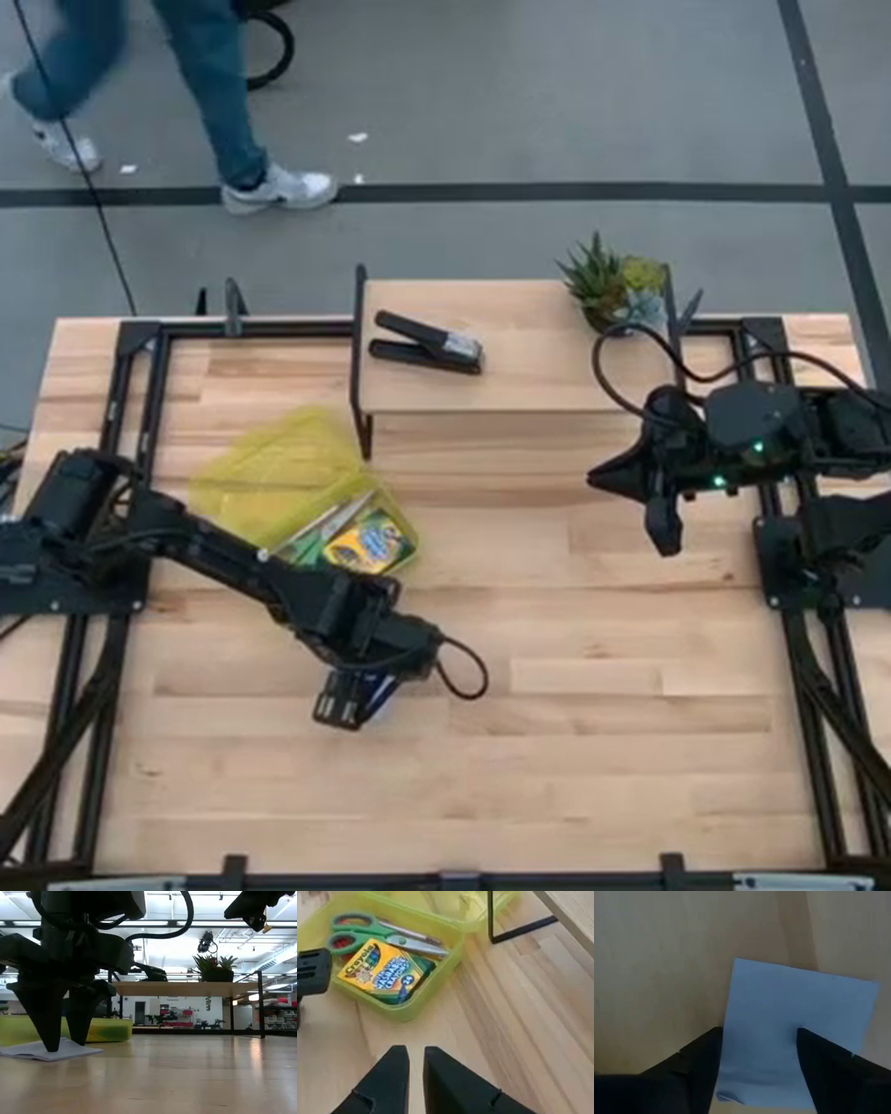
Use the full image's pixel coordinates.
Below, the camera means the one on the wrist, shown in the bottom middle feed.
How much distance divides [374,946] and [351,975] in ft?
0.168

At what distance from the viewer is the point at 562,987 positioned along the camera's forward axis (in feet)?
1.416

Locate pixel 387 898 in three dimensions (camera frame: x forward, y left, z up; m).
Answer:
(0.508, 0.083, 0.147)

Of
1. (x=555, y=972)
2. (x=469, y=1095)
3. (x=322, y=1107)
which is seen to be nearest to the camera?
(x=469, y=1095)

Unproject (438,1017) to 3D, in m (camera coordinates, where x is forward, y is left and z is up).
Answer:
(0.421, 0.009, -0.017)

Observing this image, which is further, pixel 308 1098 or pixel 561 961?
pixel 561 961

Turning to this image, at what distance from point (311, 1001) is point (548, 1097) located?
30.1cm

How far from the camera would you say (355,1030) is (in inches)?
16.74

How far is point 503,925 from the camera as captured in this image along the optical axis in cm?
49.3

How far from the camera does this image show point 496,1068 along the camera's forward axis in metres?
0.381

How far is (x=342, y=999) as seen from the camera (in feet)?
1.496

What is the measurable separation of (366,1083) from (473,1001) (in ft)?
1.168

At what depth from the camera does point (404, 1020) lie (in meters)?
0.417

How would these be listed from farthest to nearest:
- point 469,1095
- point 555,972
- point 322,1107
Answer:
point 555,972
point 322,1107
point 469,1095

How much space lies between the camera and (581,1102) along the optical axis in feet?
1.182

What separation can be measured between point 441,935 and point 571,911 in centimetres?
19.3

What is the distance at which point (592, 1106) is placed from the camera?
0.357 metres

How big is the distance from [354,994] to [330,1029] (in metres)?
0.053

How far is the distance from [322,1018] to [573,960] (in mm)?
309

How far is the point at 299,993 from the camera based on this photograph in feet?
1.178

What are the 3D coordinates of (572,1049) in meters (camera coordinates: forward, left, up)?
(0.388, -0.125, -0.047)

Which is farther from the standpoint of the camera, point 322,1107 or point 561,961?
point 561,961

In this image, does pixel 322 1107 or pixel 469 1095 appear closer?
pixel 469 1095
